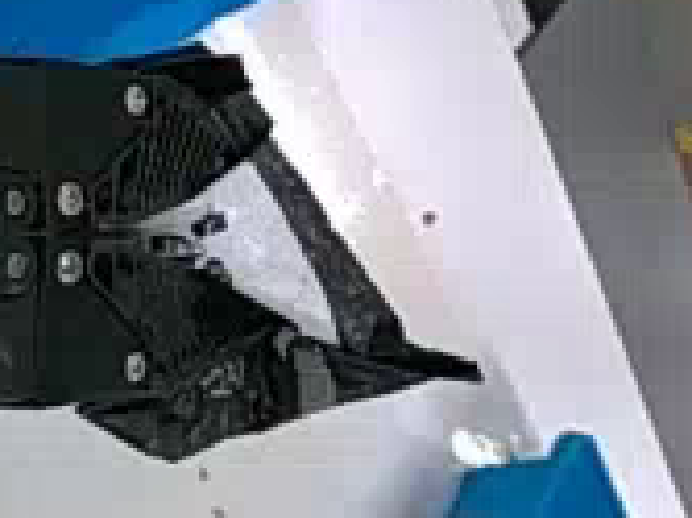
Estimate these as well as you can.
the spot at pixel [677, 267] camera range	274.7 centimetres
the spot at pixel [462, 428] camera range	54.9 centimetres
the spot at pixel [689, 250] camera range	282.5 centimetres
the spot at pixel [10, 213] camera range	16.2 centimetres
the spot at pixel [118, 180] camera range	18.0 centimetres
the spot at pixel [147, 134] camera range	18.3 centimetres
